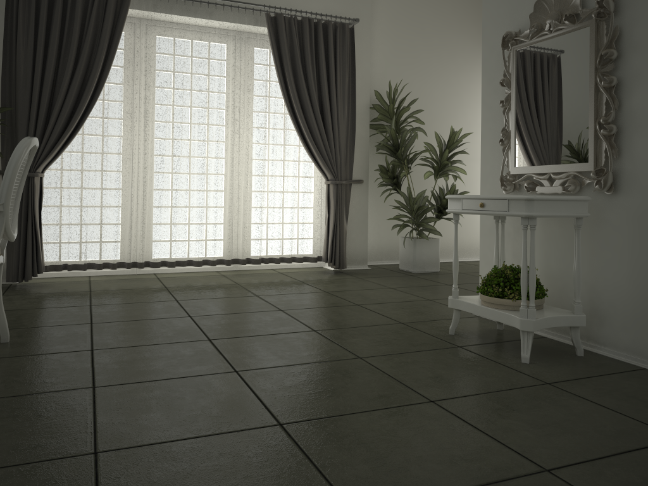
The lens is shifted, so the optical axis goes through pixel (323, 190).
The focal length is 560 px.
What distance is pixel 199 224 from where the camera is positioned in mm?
5317

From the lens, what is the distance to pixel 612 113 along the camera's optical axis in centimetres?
278

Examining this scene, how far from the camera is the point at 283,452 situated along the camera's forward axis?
1.71 metres

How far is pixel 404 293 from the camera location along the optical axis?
455 centimetres

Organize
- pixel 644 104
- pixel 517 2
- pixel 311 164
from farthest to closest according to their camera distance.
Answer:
pixel 311 164 > pixel 517 2 > pixel 644 104

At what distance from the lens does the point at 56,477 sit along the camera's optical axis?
60.5 inches

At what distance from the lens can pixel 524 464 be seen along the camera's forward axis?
1.65 metres

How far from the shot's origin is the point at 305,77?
5.69 meters

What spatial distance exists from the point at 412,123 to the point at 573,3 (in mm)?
3699

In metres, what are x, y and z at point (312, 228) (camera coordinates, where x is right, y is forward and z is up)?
(-0.12, 5.81, -0.39)

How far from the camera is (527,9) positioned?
134 inches

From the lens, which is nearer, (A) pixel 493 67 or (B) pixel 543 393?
(B) pixel 543 393

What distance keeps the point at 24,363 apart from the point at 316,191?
11.8 ft

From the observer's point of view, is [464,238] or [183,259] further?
[464,238]

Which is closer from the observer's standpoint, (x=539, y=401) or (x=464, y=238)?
(x=539, y=401)

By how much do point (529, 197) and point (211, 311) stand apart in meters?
2.21

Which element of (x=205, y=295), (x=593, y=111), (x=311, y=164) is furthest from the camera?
(x=311, y=164)

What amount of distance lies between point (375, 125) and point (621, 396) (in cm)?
440

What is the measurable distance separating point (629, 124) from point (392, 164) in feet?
10.2

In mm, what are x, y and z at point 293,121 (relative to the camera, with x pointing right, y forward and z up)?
(-305, 5558, 687)

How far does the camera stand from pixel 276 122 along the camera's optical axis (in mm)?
5708

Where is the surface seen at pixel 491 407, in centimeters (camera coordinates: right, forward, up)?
(63, 209, -82)

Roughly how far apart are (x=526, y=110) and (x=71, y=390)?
9.08 feet
